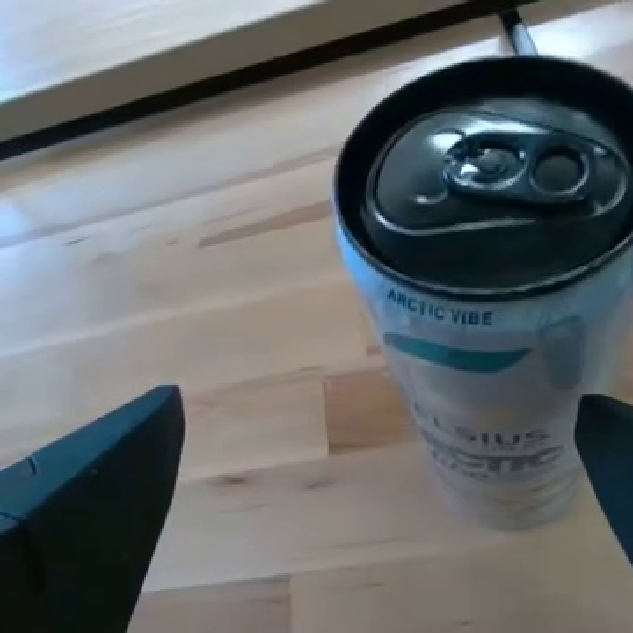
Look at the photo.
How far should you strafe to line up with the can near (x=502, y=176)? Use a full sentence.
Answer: In the left-right direction, the can near (x=502, y=176) is displaced from the claw by 17 mm to the right.
